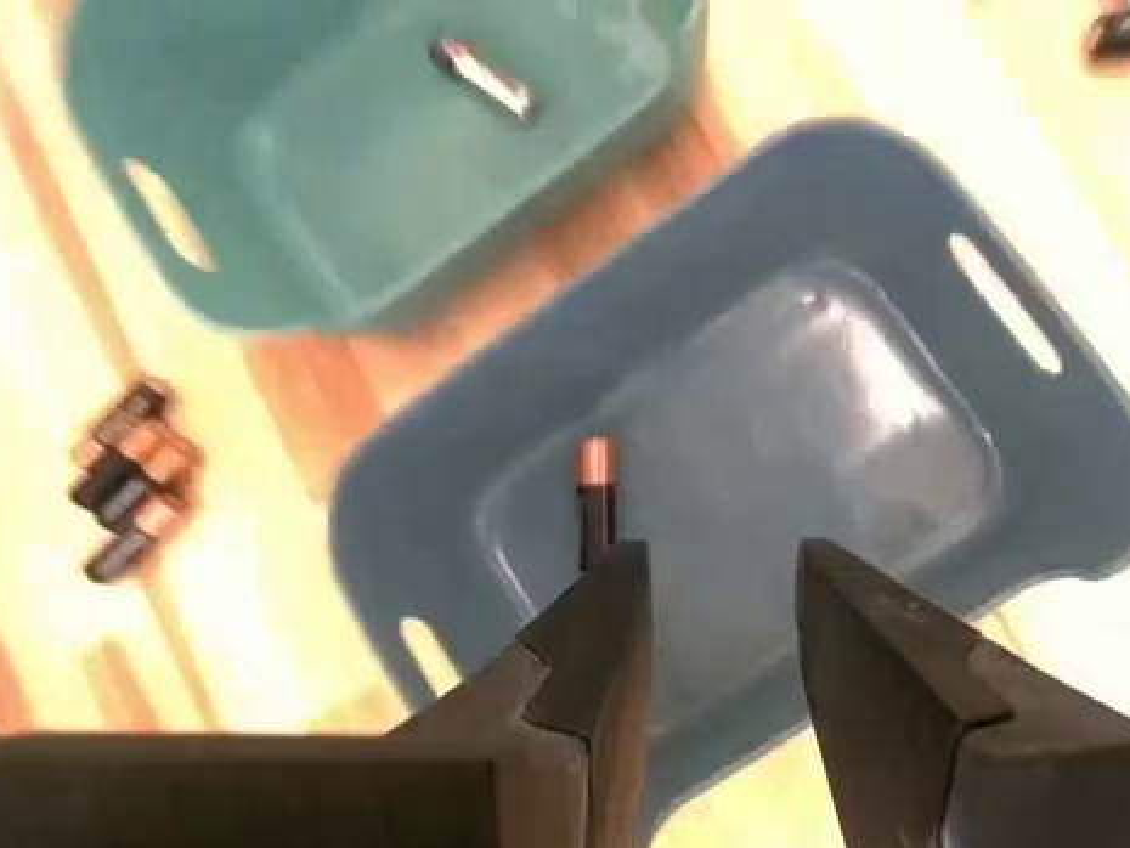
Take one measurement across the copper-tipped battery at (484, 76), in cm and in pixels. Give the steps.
Real size ≈ 5.0 cm
Endpoints: (430, 42), (535, 109)
Apparent size = √((535 − 430)² + (109 − 42)²) = 125 px
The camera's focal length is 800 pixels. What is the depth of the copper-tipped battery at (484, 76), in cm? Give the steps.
Depth = focal length × real size ÷ apparent size = 800 × 5.0 ÷ 125 = 32.0 cm
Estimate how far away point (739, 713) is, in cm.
26.6
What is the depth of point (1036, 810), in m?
0.049
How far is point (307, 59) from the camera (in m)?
0.323
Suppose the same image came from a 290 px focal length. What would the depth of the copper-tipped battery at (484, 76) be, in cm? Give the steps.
Depth = focal length × real size ÷ apparent size = 290 × 5.0 ÷ 125 = 11.6 cm
